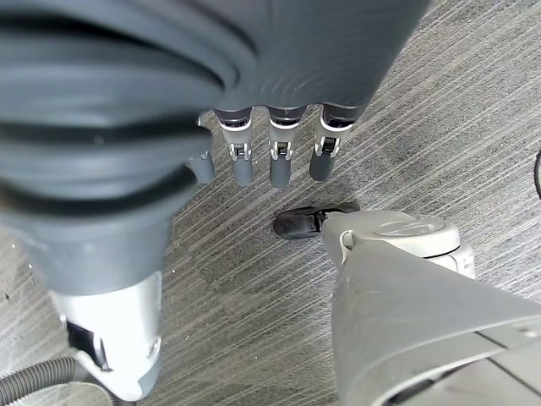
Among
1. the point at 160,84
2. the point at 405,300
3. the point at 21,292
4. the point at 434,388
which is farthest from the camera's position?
the point at 21,292

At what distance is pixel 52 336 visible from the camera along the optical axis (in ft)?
2.588

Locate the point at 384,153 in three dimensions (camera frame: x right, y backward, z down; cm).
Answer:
(24.6, -51.7, -12.2)

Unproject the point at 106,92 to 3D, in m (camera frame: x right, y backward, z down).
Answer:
(-0.026, -0.046, -0.021)

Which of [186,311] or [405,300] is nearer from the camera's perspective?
[405,300]

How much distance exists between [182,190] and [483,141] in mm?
604

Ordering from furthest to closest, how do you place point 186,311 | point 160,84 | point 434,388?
point 186,311
point 434,388
point 160,84

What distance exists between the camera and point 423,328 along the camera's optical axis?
107mm

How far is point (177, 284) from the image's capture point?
653 millimetres

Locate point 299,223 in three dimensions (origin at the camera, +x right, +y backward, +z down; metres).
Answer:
(0.087, -0.545, 0.016)

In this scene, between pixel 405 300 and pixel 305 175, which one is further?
pixel 305 175

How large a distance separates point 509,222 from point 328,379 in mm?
469

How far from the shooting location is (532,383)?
0.236 ft

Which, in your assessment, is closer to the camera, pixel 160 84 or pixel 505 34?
pixel 160 84

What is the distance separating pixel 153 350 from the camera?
0.252 feet

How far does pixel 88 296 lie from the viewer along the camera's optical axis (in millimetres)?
61

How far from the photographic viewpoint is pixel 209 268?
24.70 inches

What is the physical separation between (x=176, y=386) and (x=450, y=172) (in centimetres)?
79.1

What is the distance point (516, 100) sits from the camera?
1.495ft

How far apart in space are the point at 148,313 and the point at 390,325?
0.102 meters

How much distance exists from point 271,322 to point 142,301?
1.895 ft

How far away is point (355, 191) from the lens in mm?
535

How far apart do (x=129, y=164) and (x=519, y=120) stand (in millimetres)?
651
